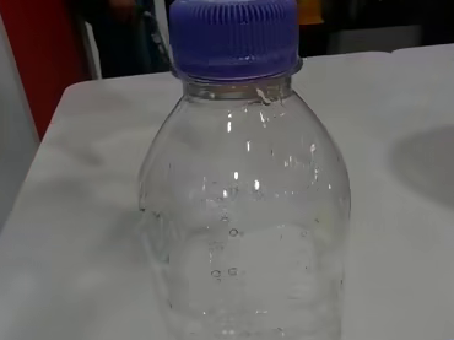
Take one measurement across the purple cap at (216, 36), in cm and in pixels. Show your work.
Physical span ≈ 3.0 cm
Endpoints: (171, 36), (297, 36)
Span in pixels = 297 − 171 = 126 px
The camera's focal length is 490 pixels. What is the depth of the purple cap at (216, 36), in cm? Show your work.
Depth = focal length × physical span / span in pixels = 490 × 3.0 / 126 = 11.7 cm
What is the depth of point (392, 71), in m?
0.81
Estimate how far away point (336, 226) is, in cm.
13.4
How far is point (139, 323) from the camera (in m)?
0.32
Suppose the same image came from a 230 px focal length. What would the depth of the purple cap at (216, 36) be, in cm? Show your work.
Depth = focal length × physical span / span in pixels = 230 × 3.0 / 126 = 5.5 cm
